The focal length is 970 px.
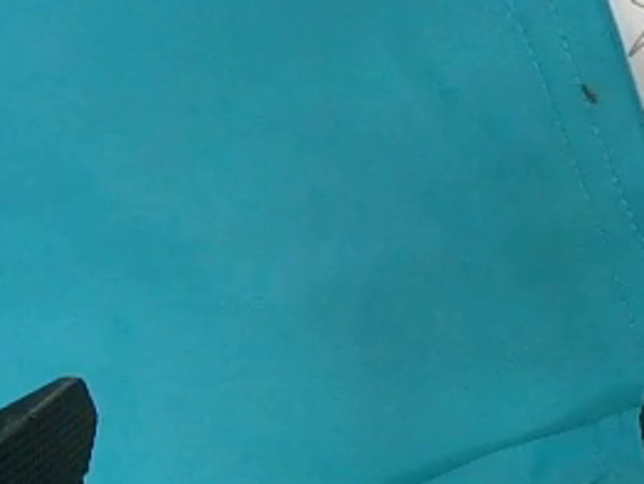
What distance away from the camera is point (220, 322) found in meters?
0.252

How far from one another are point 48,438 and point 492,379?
0.425 feet

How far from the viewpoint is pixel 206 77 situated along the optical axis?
240 millimetres

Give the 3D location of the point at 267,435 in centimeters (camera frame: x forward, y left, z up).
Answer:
(25.5, 1.4, -5.1)

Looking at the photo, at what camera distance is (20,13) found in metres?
0.251

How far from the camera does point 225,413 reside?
257 mm

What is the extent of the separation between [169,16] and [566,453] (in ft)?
0.470

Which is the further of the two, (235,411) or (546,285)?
(235,411)

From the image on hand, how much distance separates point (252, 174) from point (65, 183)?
0.052 meters

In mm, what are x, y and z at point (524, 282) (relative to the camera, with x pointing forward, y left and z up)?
(226, -48, -10)

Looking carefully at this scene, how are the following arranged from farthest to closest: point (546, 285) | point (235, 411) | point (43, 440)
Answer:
point (235, 411)
point (546, 285)
point (43, 440)

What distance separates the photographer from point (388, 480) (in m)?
0.248

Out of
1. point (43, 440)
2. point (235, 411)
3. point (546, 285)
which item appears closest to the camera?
point (43, 440)

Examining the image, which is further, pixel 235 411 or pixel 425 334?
pixel 235 411

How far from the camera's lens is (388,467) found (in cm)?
24.7

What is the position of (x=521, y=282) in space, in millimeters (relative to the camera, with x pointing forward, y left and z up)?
(226, -47, -10)

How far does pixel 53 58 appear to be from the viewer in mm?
251

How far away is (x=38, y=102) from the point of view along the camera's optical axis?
0.836 feet

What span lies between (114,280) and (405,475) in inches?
3.61

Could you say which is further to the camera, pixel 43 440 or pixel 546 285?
pixel 546 285

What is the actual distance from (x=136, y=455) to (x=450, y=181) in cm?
11.6

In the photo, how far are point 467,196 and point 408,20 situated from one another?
4.2cm

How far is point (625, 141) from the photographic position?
0.213 metres
